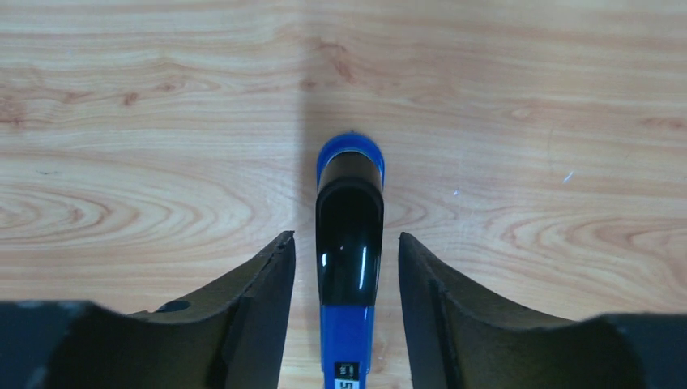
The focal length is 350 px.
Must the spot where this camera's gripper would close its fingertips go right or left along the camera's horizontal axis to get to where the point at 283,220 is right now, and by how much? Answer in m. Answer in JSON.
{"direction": "left", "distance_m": 0.037}

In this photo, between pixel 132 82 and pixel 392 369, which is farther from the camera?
pixel 392 369

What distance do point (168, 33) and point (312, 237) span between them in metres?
0.133

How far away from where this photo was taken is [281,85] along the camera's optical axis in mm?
187

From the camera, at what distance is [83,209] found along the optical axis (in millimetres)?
204

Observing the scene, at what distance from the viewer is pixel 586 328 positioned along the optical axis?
0.124 feet

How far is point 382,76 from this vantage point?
0.186m

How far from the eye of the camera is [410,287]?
0.387ft

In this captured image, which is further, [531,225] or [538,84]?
[531,225]

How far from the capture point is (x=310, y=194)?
20.2 cm

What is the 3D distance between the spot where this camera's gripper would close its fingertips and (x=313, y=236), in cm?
6.2

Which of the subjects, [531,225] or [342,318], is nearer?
[342,318]

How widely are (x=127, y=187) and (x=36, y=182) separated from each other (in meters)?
0.052

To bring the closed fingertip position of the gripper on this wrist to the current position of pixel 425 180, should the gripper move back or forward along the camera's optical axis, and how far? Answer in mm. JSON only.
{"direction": "forward", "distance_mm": 51}

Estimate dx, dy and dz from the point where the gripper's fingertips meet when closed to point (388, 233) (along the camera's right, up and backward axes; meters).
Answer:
(0.024, -0.004, -0.059)

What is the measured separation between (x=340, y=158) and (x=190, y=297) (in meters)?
0.096

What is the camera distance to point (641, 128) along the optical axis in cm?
19.2

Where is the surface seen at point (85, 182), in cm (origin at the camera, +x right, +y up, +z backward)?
(-15.3, 0.9, -20.0)

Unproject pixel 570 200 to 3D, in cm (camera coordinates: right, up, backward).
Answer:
(12.9, -0.2, -20.3)

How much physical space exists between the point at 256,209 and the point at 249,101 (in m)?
0.061

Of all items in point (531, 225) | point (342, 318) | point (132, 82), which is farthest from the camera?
point (531, 225)

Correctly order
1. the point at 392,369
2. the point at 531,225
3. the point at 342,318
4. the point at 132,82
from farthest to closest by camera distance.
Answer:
1. the point at 392,369
2. the point at 531,225
3. the point at 132,82
4. the point at 342,318

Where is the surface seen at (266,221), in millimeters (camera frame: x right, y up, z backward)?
(-49, -14, -206)

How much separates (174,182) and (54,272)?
0.100 meters

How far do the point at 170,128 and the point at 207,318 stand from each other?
162mm

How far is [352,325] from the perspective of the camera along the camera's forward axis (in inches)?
6.59

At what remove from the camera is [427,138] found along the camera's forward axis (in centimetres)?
19.4
